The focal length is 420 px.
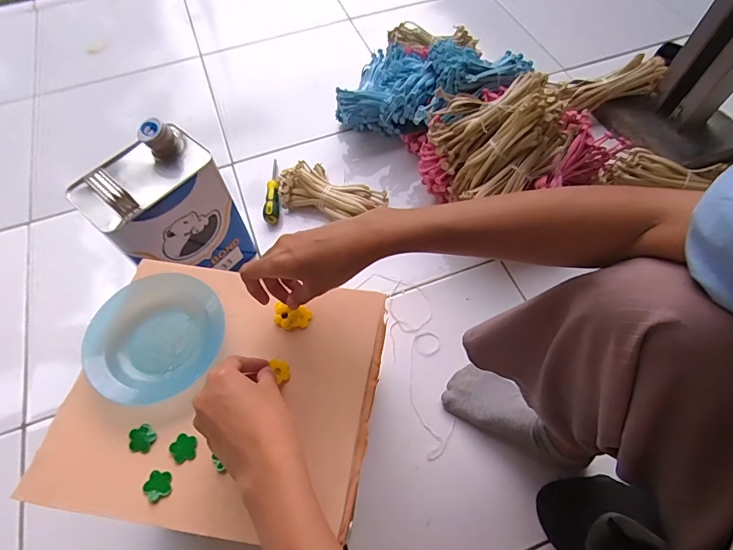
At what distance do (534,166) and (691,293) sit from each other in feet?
1.455

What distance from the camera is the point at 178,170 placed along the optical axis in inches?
21.43

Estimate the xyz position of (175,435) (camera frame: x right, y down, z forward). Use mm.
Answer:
(-172, 144, 377)

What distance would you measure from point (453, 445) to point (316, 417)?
279 millimetres

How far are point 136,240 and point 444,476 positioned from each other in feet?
1.692

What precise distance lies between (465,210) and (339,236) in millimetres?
100

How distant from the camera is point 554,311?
0.368 meters

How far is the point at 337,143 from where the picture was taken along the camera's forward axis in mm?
904

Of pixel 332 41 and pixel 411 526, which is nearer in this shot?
pixel 411 526

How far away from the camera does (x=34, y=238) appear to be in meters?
0.793

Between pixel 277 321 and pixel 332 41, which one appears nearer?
pixel 277 321

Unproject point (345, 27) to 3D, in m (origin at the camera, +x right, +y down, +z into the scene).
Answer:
(-0.051, -0.599, 1.013)

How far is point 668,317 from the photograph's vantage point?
0.250m

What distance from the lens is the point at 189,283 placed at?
0.428 m

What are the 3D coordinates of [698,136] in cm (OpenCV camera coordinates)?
(62.6, -26.2, 79.1)

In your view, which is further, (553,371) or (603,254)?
(553,371)

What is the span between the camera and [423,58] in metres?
0.779

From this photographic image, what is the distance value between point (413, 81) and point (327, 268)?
1.826 ft

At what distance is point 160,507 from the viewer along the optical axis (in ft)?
1.141

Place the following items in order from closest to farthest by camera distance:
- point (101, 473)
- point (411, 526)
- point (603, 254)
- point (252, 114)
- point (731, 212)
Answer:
point (731, 212) < point (603, 254) < point (101, 473) < point (411, 526) < point (252, 114)

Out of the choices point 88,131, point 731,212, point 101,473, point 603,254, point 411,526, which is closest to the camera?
point 731,212

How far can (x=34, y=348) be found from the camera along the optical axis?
2.642 ft

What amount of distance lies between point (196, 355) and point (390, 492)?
12.97 inches
